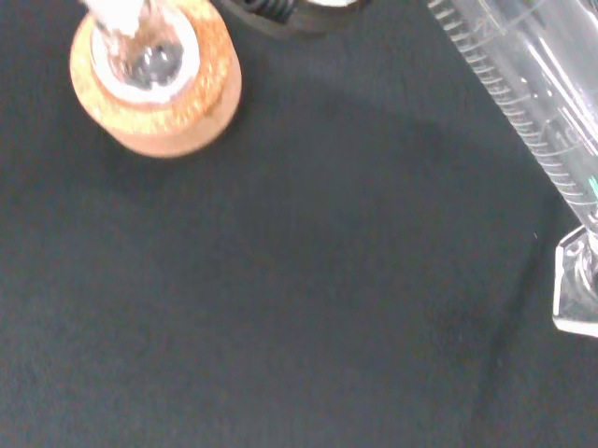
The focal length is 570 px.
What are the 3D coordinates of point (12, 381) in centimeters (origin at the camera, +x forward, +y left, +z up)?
(28.4, 14.2, -7.7)

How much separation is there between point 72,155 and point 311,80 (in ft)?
0.440

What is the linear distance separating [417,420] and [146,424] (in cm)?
12.8

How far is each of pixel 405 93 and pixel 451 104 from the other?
0.025 metres

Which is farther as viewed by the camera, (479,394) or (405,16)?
(405,16)

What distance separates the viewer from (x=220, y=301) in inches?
11.26

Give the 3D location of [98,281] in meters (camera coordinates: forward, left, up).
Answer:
(0.292, 0.103, -0.029)

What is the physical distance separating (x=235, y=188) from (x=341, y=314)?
85mm

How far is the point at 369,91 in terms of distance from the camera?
0.304 m

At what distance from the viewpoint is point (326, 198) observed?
0.294 m

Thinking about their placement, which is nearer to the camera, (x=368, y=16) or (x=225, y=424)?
(x=225, y=424)

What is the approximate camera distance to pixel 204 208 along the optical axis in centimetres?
29.7

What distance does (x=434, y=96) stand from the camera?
301 millimetres

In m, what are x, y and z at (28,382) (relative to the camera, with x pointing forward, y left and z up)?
(0.283, 0.134, -0.078)

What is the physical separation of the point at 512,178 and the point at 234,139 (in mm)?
145

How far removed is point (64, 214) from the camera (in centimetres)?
30.1

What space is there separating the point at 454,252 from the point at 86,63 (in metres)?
0.205

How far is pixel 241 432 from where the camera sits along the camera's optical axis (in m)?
0.272

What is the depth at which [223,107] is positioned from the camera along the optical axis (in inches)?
11.43

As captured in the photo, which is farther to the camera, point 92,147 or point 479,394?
point 92,147

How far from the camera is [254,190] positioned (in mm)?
297
